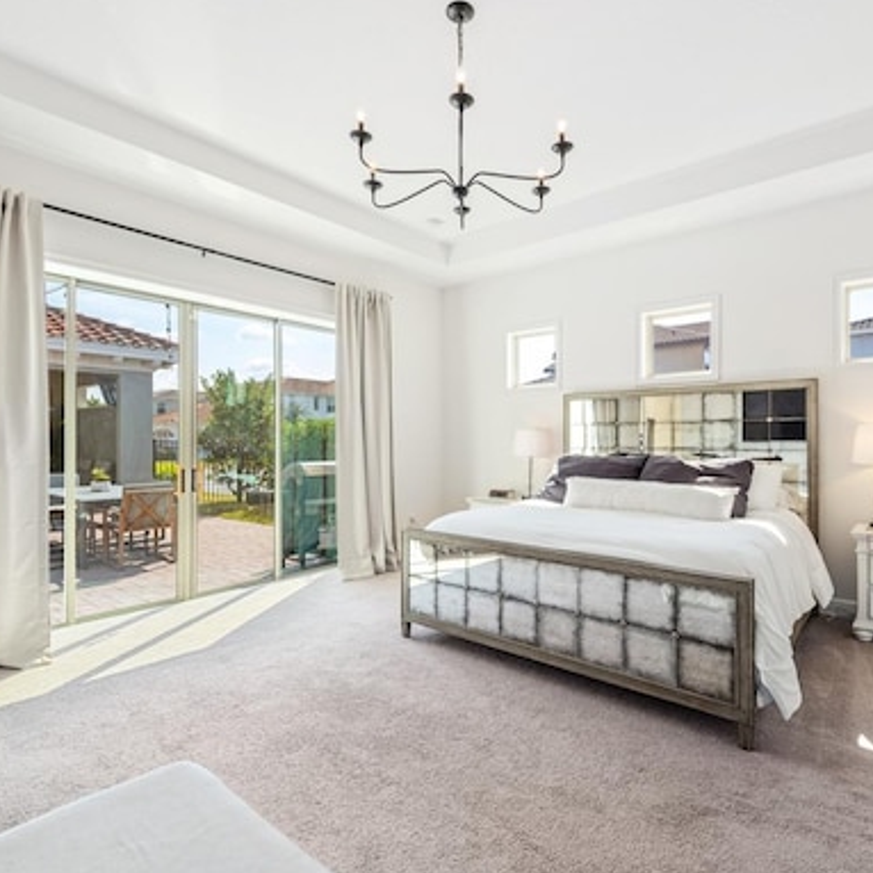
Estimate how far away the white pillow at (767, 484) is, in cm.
392.2
